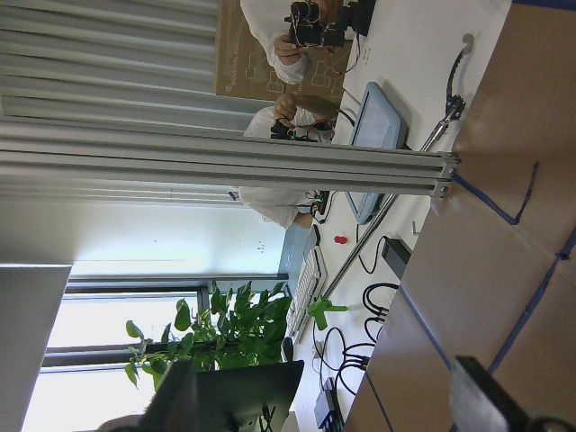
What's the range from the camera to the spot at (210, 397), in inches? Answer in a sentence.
Along the camera's viewing axis, the spot at (210, 397) is 42.4 in out.

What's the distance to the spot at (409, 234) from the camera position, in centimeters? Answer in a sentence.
The depth of the spot at (409, 234) is 87.4 cm.

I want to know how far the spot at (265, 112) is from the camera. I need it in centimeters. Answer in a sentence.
The spot at (265, 112) is at a depth of 158.3 cm.

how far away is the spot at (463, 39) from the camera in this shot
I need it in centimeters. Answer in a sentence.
The camera sees the spot at (463, 39) at a depth of 71.3 cm.

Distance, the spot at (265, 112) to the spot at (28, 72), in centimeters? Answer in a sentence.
Measured in 3D, the distance from the spot at (265, 112) to the spot at (28, 72) is 236.6 cm.

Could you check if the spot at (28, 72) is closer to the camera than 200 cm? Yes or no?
No.

